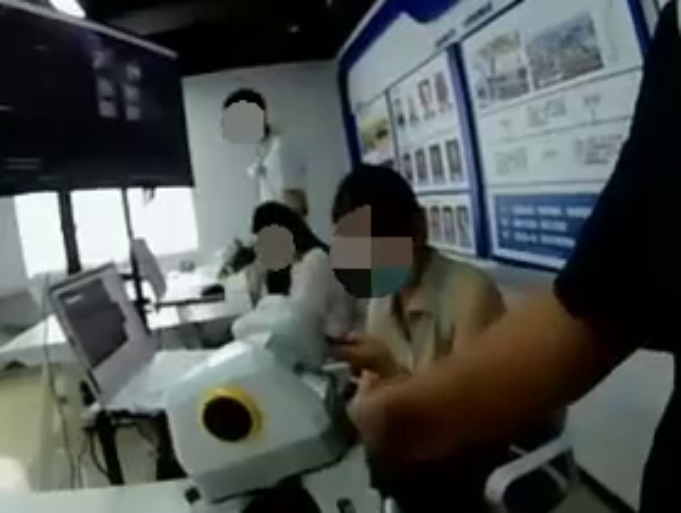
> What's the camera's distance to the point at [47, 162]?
0.742 m
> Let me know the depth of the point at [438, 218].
3.041 m
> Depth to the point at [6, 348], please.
1.911 m
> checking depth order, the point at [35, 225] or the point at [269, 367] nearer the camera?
The point at [269, 367]
